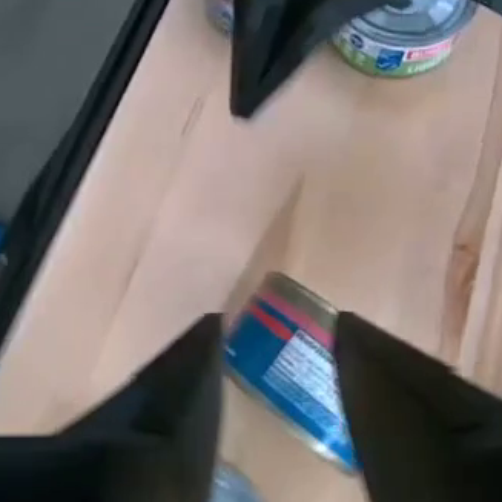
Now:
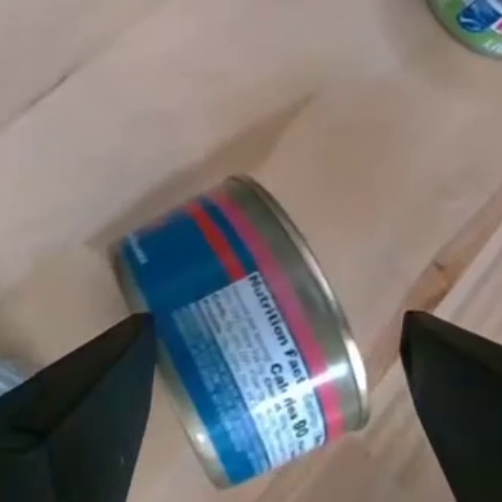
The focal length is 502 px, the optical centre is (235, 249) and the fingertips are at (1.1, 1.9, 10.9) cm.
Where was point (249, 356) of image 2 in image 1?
[318, 382]
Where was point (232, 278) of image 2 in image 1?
[286, 340]
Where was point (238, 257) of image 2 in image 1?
[285, 325]
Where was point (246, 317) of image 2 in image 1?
[304, 358]
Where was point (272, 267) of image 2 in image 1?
[307, 322]
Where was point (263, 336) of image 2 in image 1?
[320, 366]
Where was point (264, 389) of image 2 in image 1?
[336, 397]
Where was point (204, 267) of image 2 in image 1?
[268, 341]
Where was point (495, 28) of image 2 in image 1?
[406, 59]
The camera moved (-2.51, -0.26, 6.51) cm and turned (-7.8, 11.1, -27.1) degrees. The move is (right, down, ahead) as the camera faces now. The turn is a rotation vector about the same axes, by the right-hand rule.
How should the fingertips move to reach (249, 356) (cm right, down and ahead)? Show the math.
In image 1: (318, 382)
Lens distortion: small
With the camera's turn undone = (318, 382) rotated by (7.8, -11.1, 27.1) degrees = (171, 313)
Parallax in x = 171 - 249 = -78 px
Pixels from centre = 171 - 235 = -64 px
Depth = (focal length * move right - pixels from centre * move ahead) / parallax = (502 * (-2.51) - (-64) * 6.51) / (-78) = (-1260.02 - (-416.64)) / (-78) = -843.38 / (-78) = 10.8 cm
Right of the camera = (x - centre x) * depth / focal length = (249 - 235) * 10.8 / 502 = 0.3 cm
Down from the camera = (y - centre y) * depth / focal length = (356 - 249) * 10.8 / 502 = 2.3 cm
From the fingertips = (right, down, depth) - fingertips = (0.3, 2.3, 10.8) - (1.1, 1.9, 10.9) = (-0.8, 0.4, -0.1) cm
Is that point where the fingertips would close? yes
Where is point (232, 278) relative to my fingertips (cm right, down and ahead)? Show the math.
In image 1: (286, 340)
Lens distortion: small
With the camera's turn undone = (286, 340) rotated by (7.8, -11.1, 27.1) degrees = (161, 264)
Parallax in x = 161 - 232 = -71 px
Pixels from centre = 161 - 235 = -74 px
Depth = (focal length * move right - pixels from centre * move ahead) / parallax = (502 * (-2.51) - (-74) * 6.51) / (-71) = (-1260.02 - (-481.74)) / (-71) = -778.28 / (-71) = 11.0 cm
Right of the camera = (x - centre x) * depth / focal length = (232 - 235) * 11.0 / 502 = -0.1 cm
Down from the camera = (y - centre y) * depth / focal length = (278 - 249) * 11.0 / 502 = 0.6 cm
From the fingertips = (right, down, depth) - fingertips = (-0.1, 0.6, 11.0) - (1.1, 1.9, 10.9) = (-1.2, -1.3, 0.1) cm
Is that point where the fingertips would close? maybe
